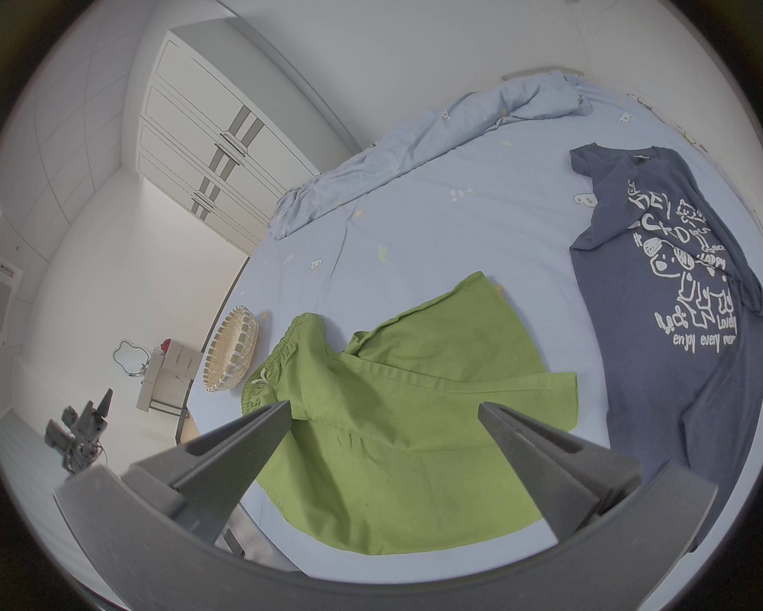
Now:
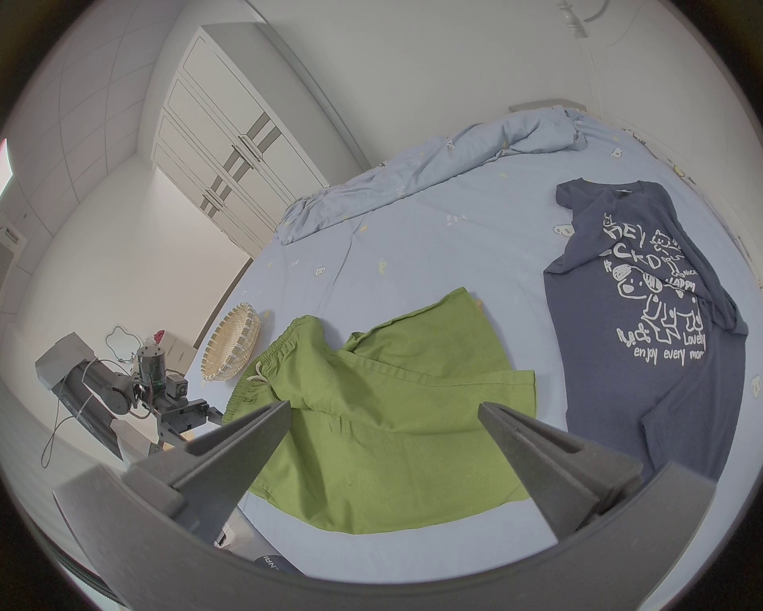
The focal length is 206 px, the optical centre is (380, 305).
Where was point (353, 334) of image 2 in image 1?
[356, 334]
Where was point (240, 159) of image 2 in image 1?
[224, 157]
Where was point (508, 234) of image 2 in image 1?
[523, 207]
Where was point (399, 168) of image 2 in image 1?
[392, 145]
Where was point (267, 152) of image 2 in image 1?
[251, 146]
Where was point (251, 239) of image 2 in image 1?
[246, 237]
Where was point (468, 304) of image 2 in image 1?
[487, 291]
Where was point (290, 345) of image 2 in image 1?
[291, 347]
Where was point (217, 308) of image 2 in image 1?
[220, 310]
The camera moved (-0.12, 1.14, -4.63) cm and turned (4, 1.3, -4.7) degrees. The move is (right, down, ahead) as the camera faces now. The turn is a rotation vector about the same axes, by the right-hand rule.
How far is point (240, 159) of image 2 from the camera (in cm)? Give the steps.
Match in image 1: (224, 157)
Lens distortion: too large to triangulate
Estimated depth ≈ 111.9 cm
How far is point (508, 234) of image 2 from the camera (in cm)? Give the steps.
Match in image 1: (523, 207)
Lens distortion: too large to triangulate
Estimated depth ≈ 32.8 cm
